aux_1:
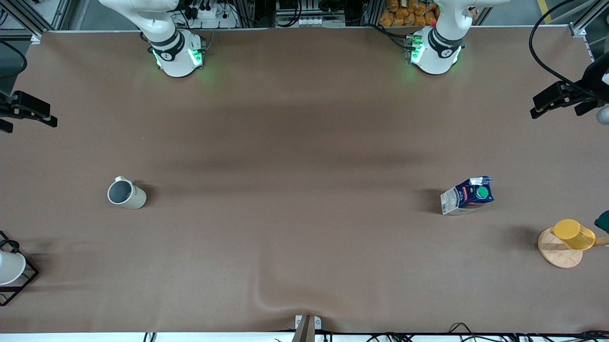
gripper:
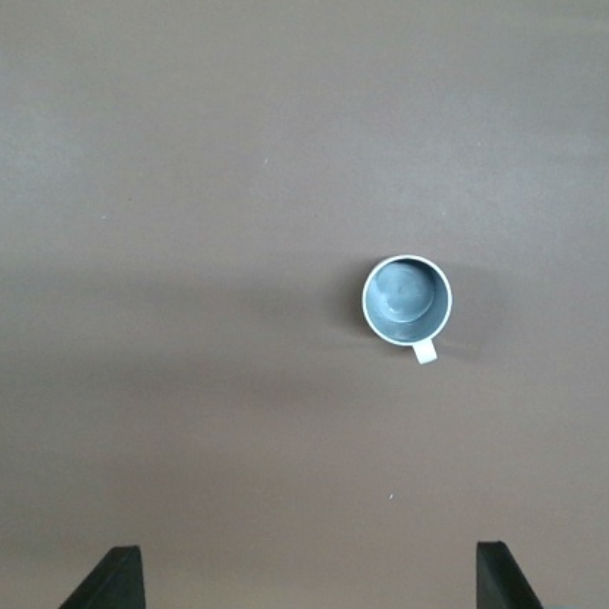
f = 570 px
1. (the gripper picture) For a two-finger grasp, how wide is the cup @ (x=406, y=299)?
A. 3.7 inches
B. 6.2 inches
A. 3.7 inches
